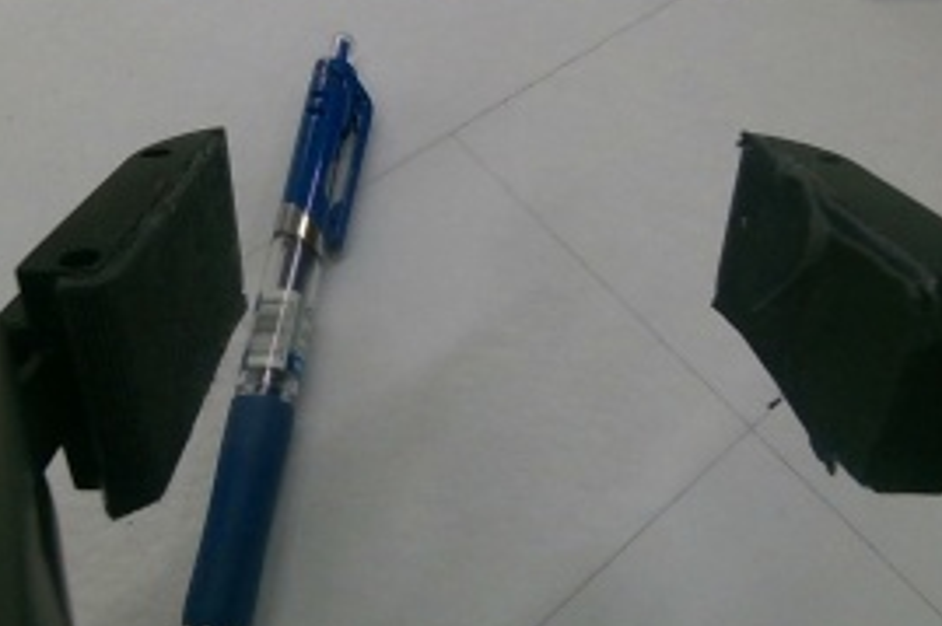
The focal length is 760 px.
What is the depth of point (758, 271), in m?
0.10
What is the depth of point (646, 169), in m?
0.18
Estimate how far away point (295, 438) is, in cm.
14.3
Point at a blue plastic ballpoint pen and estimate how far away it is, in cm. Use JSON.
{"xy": [341, 106], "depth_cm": 17.7}
